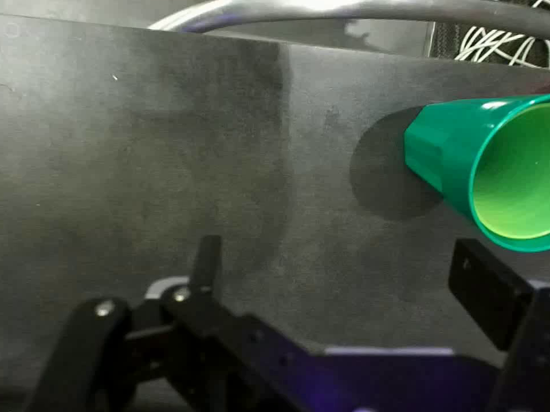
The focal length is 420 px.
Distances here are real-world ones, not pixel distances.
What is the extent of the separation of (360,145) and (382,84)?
4.7cm

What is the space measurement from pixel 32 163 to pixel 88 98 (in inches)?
2.57

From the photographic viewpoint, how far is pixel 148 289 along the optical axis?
1.131 ft

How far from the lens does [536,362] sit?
8.5cm

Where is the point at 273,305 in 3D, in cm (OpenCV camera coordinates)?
(-0.1, 8.6, 36.2)

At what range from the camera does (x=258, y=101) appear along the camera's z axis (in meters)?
0.309

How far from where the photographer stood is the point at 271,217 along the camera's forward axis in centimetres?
33.8

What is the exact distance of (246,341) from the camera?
88 millimetres

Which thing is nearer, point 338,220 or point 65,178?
point 65,178

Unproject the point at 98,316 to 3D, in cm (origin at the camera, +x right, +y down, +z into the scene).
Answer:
(-4.3, 2.7, 10.0)

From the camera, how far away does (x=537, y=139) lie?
0.269m

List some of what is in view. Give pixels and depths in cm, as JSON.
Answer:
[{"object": "green cup", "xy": [437, 149], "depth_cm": 26.5}]

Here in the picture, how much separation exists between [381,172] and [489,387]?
10.43 inches

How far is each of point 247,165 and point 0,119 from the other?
17.8cm

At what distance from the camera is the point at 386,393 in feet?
0.264

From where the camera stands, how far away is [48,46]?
281mm

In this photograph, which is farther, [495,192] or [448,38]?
[448,38]

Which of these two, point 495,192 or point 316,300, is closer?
point 495,192
